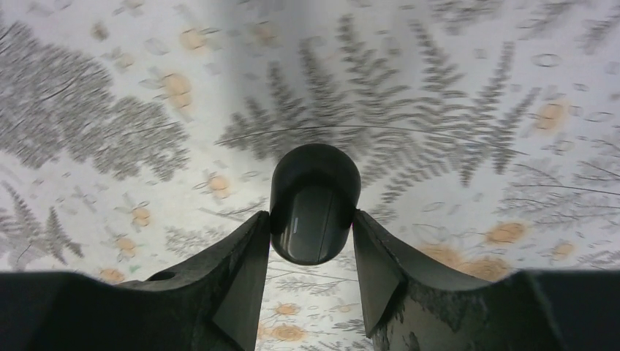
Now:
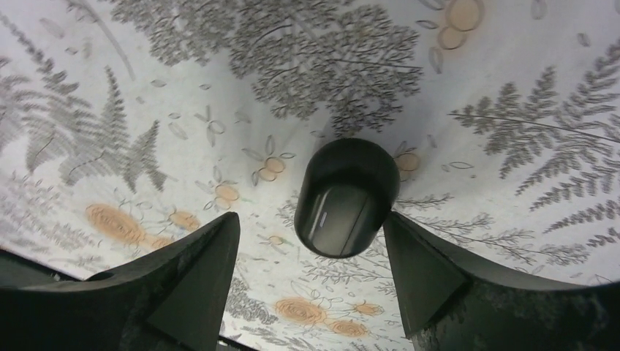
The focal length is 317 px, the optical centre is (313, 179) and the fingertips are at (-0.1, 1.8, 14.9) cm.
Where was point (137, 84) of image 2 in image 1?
[26, 186]
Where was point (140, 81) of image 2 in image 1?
[27, 184]
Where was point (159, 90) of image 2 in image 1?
[40, 186]
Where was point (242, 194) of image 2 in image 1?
[135, 241]
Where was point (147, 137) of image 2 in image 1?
[52, 220]
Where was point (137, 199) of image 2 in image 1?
[72, 269]
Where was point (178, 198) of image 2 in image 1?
[97, 259]
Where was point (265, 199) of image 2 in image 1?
[152, 240]
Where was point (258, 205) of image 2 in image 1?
[151, 246]
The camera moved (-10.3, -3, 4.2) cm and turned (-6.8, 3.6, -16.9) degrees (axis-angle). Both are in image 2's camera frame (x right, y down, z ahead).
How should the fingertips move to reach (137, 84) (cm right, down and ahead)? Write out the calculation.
In image 1: (26, 186)
Lens distortion: small
With the camera's turn undone = (26, 186) rotated by (6.8, -3.6, 16.9) degrees = (-2, 54)
Disparity in x = -2 − 137 = -139 px
Pixels from centre = -2 − 313 = -315 px
Depth = (focal length × move right − pixels from centre × move ahead) / disparity = (317 × (-10.3) − (-315) × 4.2) / (-139) = (-3265.1 − (-1323)) / (-139) = -1942.1 / (-139) = 14.0 cm
Right of the camera = (x − centre x) × depth / focal length = (137 − 313) × 14.0 / 317 = -7.8 cm
Down from the camera = (y − centre y) × depth / focal length = (84 − 179) × 14.0 / 317 = -4.2 cm
Offset = (right, down, depth) − fingertips = (-7.8, -4.2, 14.0) − (-0.1, 1.8, 14.9) = (-7.7, -6.0, -0.9) cm
Is that point where the fingertips would close? no
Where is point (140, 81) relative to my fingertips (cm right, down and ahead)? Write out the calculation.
In image 1: (27, 184)
Lens distortion: small
With the camera's turn undone = (27, 184) rotated by (6.8, -3.6, 16.9) degrees = (0, 52)
Disparity in x = 0 − 140 = -140 px
Pixels from centre = 0 − 313 = -313 px
Depth = (focal length × move right − pixels from centre × move ahead) / disparity = (317 × (-10.3) − (-313) × 4.2) / (-140) = (-3265.1 − (-1314.6)) / (-140) = -1950.5 / (-140) = 13.9 cm
Right of the camera = (x − centre x) × depth / focal length = (140 − 313) × 13.9 / 317 = -7.6 cm
Down from the camera = (y − centre y) × depth / focal length = (81 − 179) × 13.9 / 317 = -4.3 cm
Offset = (right, down, depth) − fingertips = (-7.6, -4.3, 13.9) − (-0.1, 1.8, 14.9) = (-7.5, -6.1, -1.0) cm
Is that point where the fingertips would close? no
